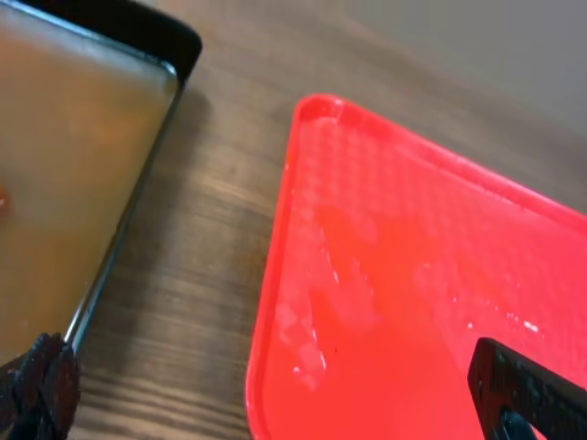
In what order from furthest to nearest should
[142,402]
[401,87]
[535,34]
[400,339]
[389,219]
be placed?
[535,34]
[401,87]
[389,219]
[400,339]
[142,402]

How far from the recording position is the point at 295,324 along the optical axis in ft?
0.711

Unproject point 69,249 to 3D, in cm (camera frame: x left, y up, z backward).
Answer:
(10.7, -1.4, -18.3)

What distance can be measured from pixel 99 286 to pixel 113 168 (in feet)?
0.245

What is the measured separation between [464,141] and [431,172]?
10.6cm

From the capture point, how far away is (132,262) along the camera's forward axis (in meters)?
0.199

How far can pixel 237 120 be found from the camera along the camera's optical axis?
0.983 ft

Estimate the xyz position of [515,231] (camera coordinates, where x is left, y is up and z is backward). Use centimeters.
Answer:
(-20.2, -1.1, -37.0)

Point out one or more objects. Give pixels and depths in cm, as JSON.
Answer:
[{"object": "pan", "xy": [27, 183], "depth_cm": 19.3}]

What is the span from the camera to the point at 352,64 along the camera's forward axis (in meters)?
0.436

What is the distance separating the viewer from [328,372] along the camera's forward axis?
0.685ft

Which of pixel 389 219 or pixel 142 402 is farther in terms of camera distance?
pixel 389 219

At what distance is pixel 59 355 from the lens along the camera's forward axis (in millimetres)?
86

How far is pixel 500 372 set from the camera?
84 mm

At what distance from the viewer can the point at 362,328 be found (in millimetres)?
234

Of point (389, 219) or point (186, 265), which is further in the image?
point (389, 219)

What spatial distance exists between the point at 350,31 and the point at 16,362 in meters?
0.498

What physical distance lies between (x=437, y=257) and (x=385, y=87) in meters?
0.219
